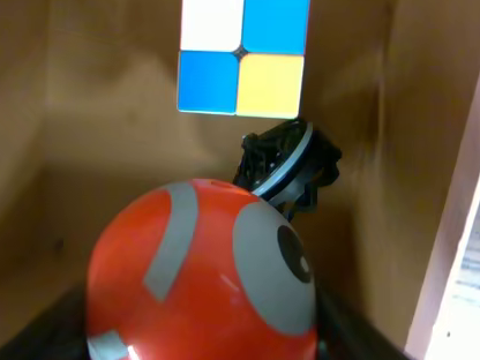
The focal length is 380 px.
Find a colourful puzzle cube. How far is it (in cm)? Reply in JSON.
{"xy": [245, 23], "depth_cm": 14.8}
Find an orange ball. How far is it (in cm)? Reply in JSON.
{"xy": [201, 293], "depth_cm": 6.5}
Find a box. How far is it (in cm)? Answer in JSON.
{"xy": [37, 129], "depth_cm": 22.0}
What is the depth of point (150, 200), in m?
0.083
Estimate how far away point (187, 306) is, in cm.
6.5
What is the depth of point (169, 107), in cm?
21.2
